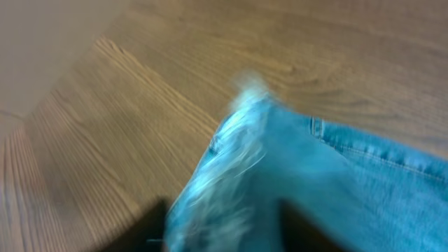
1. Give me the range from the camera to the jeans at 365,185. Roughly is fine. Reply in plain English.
I'd say 22 centimetres.
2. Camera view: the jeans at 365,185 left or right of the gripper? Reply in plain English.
The jeans at 365,185? right.
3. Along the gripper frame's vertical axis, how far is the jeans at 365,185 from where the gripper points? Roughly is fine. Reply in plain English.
The gripper should go 7 centimetres down.
